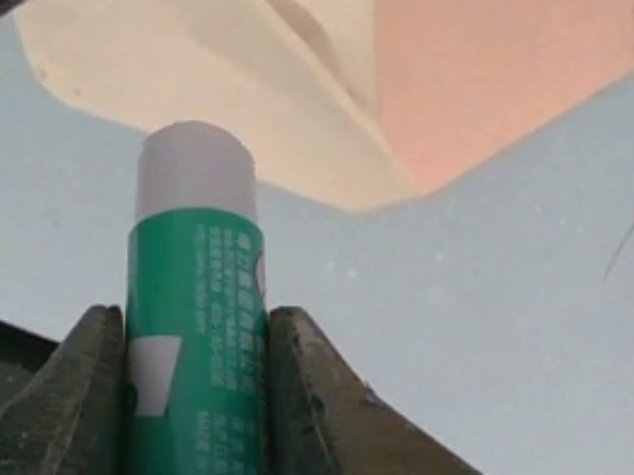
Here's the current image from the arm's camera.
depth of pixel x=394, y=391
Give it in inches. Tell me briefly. The depth is 11.9 inches.
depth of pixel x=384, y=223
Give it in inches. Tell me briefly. The depth is 10.6 inches.
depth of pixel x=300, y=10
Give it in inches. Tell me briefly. The depth is 9.4 inches.
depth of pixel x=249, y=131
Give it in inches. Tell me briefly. The depth is 10.3 inches.
